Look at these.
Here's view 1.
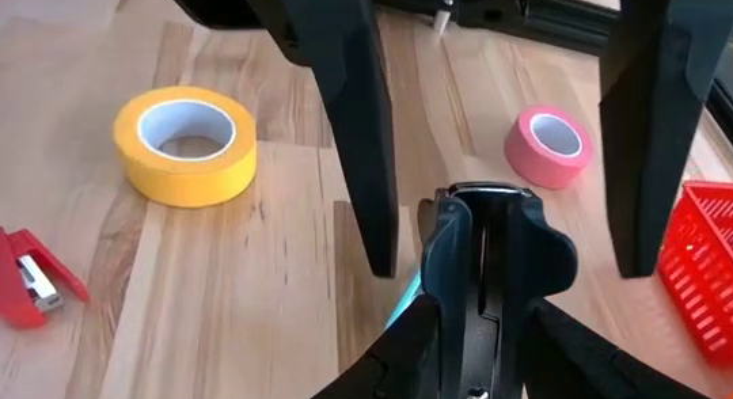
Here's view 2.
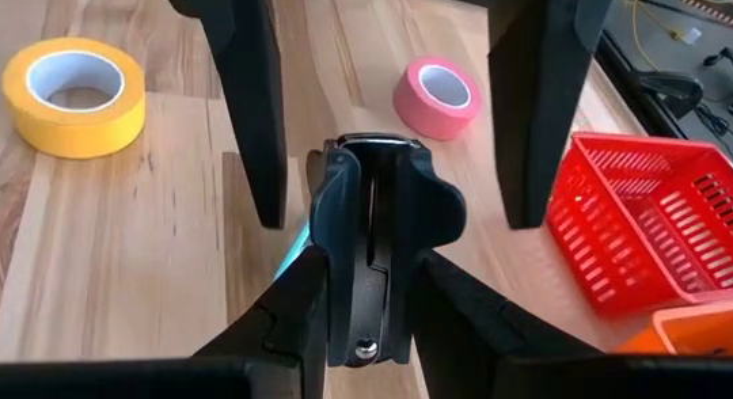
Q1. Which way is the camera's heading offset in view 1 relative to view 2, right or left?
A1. Left

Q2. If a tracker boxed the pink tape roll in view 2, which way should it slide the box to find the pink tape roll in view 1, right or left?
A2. Right

